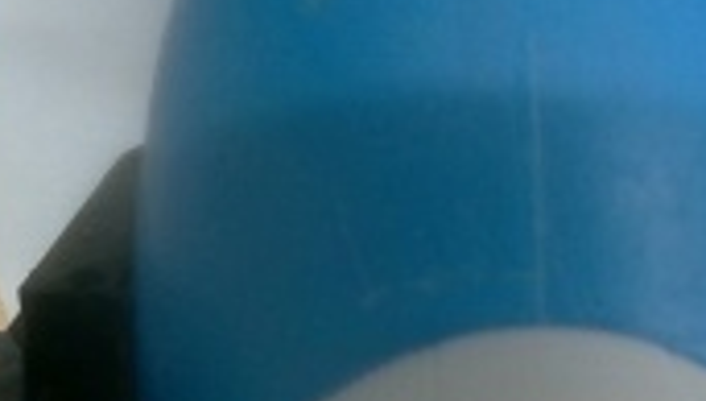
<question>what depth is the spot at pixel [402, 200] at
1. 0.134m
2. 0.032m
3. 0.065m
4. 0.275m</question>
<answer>3</answer>
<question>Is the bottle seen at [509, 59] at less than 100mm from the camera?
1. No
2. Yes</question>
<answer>2</answer>
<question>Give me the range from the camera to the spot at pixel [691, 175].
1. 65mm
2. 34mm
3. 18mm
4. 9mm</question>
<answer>1</answer>
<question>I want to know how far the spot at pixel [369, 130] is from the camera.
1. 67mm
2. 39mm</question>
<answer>1</answer>
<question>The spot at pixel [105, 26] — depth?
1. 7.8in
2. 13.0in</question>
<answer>2</answer>
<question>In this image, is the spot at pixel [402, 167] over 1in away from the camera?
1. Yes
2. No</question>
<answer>1</answer>
